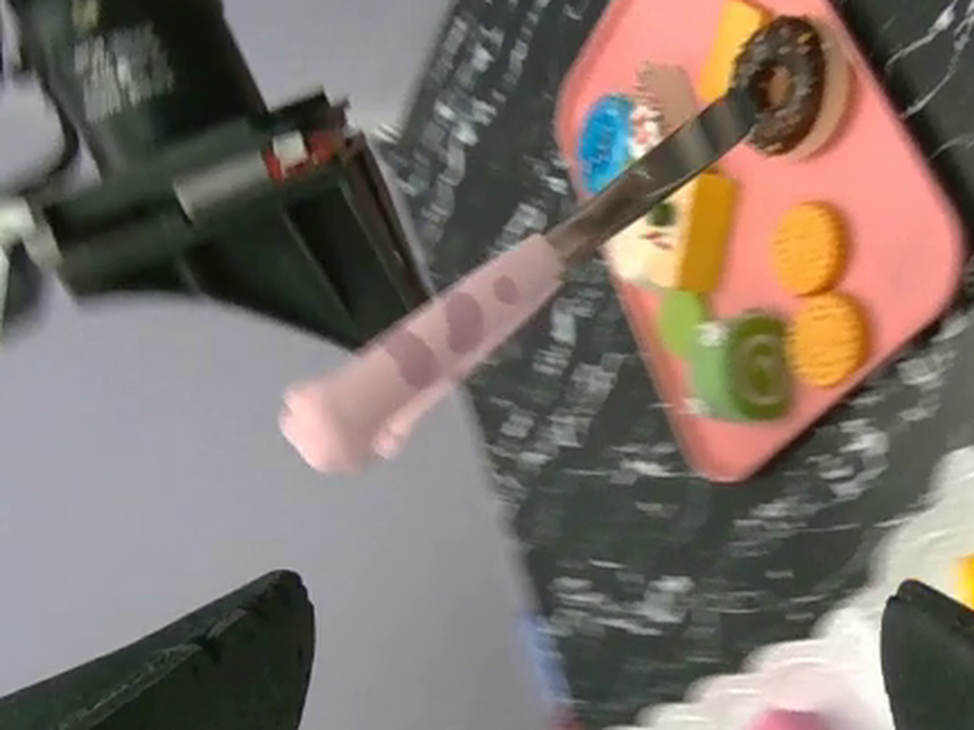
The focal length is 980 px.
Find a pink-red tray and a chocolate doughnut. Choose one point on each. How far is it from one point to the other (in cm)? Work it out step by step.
Pink-red tray: at (905, 276), depth ≈ 46.4 cm
Chocolate doughnut: at (792, 71), depth ≈ 47.6 cm
Difference across the image ≈ 11.5 cm
Depth difference = 47.6 − 46.4 = 1.2 cm
Distance = √(difference across the image² + depth difference²) = √(11.5² + 1.2²) = 11.6 cm
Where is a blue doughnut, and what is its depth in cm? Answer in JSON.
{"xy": [604, 141], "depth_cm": 60.7}
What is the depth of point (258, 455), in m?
0.79
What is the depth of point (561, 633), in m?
0.77
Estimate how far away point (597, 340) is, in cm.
69.1
